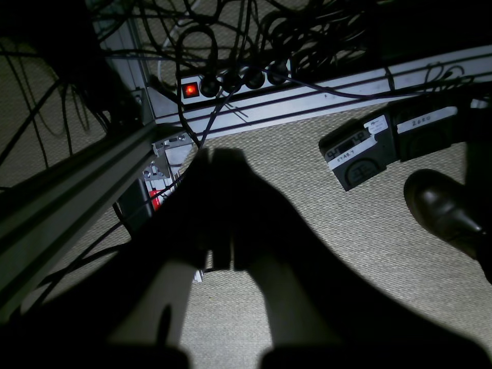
the shoe at <442, 208> span across (cm)	12.9
